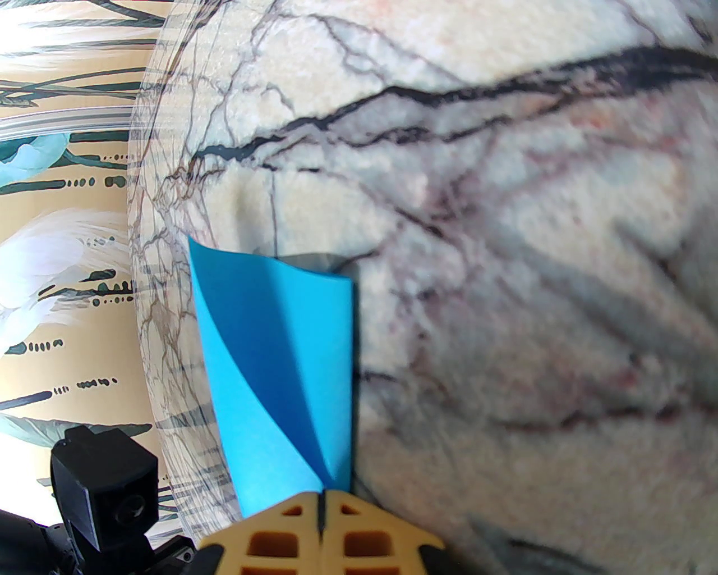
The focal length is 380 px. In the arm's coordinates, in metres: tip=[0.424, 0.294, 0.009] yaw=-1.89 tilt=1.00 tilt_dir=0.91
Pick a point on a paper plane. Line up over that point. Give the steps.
Paper plane: pixel (280, 365)
Going straight down, the gripper lands at: (334, 478)
Error right in the image ≈ -0.019 m
Error up in the image ≈ 0.028 m
Image right, in the arm's axes = (cos(yaw), sin(yaw)) = (cos(-1.89), sin(-1.89)) = (-0.314, -0.949)
Image up, in the arm's axes = (-sin(yaw), cos(yaw)) = (0.949, -0.314)
Move = error right × image right + error up × image up = -0.019 × (-0.314, -0.949) + 0.028 × (0.949, -0.314) = (0.033, 0.009) m
Target = tip + move = (0.424, 0.294) + (0.033, 0.009) = (0.457, 0.303) m
Length of the move = √(0.033² + 0.009²) = 0.034 m
Lined up before moving (within 0.02 m)? 0.034 ≥ 0.02, so no
